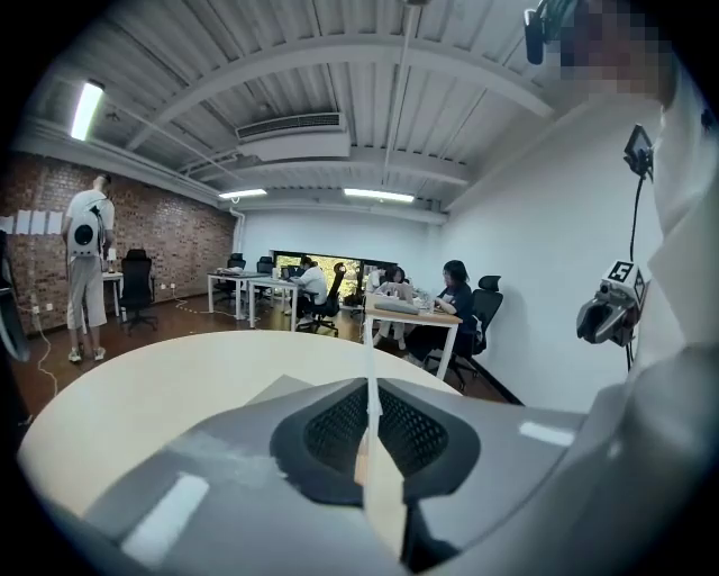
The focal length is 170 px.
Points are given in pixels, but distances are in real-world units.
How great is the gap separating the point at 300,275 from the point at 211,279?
1.627m

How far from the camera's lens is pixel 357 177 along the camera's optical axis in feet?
9.533

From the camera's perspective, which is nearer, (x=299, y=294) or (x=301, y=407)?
(x=301, y=407)

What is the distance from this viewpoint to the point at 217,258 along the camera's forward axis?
354.4cm

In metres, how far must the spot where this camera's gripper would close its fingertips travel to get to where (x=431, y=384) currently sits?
0.407

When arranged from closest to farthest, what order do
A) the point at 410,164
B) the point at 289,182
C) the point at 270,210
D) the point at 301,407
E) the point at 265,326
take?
the point at 301,407 < the point at 410,164 < the point at 265,326 < the point at 289,182 < the point at 270,210

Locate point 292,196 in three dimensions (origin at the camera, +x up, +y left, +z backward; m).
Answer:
(2.213, 1.654, -3.481)

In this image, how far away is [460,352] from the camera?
145.6cm

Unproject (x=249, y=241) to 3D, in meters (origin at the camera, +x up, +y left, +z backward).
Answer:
(1.347, 3.064, -3.977)

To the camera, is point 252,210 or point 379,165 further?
point 252,210

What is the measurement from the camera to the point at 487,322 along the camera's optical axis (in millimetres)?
1392

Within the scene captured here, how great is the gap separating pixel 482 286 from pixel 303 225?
12.737ft

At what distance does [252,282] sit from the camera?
2138 mm

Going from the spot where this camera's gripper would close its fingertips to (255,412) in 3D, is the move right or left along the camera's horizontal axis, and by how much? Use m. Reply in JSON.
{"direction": "left", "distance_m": 0.059}

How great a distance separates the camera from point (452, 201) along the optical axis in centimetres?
258.9

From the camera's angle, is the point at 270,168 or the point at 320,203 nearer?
the point at 270,168

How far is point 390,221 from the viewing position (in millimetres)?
3754

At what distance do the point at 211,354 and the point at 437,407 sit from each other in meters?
0.567

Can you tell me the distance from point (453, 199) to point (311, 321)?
3153 mm

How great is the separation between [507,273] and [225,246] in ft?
18.999

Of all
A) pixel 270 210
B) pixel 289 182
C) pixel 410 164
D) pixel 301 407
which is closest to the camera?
pixel 301 407

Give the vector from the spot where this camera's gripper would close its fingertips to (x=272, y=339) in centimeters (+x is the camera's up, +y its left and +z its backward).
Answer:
(-11.5, 32.9, -43.3)

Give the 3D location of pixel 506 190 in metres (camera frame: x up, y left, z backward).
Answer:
(1.113, -1.572, -1.382)

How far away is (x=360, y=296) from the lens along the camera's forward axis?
411.7 cm

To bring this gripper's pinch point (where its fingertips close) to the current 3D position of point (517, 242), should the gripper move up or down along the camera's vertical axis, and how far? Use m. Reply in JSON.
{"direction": "up", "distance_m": 0.536}

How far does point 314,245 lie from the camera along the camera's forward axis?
394.3cm

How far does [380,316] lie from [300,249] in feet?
11.280
